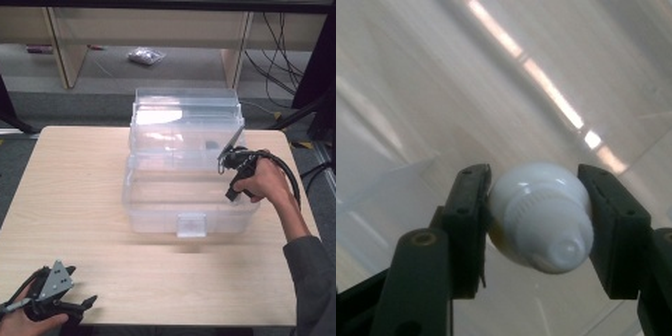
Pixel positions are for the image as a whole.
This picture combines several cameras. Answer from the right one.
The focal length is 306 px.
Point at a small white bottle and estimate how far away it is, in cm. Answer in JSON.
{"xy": [539, 213], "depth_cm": 7.3}
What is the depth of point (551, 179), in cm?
8.5
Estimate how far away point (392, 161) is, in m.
0.199
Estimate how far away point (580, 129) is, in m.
0.200
